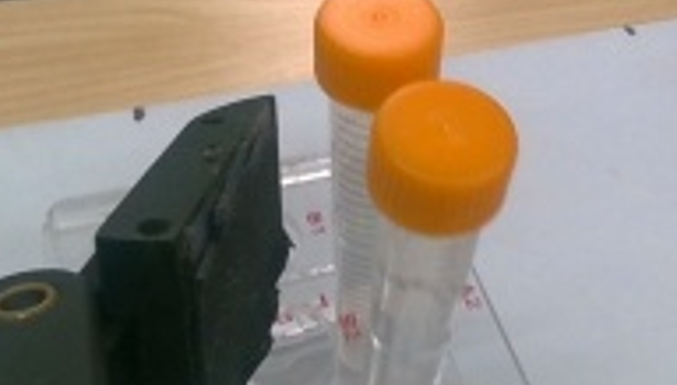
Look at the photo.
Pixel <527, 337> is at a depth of 220 mm.
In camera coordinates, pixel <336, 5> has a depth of 122 mm.
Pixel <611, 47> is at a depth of 301 mm.
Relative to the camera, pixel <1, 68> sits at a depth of 317 mm.
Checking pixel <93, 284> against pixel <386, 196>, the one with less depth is pixel <93, 284>.
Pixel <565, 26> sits 342 mm from the camera.
